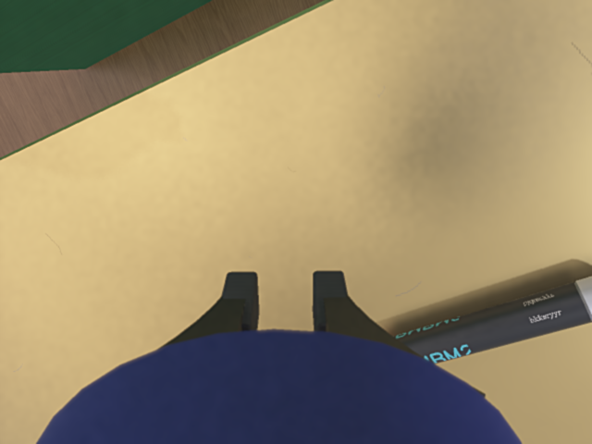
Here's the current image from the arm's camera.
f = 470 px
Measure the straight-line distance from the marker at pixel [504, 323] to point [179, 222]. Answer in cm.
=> That's roughly 17.8 cm.
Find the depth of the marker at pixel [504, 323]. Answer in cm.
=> The marker at pixel [504, 323] sits about 21.4 cm away.
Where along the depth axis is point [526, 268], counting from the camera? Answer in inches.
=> Estimated at 8.7 in.
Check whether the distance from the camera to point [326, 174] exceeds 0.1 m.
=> Yes.
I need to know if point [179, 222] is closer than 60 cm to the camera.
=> Yes.
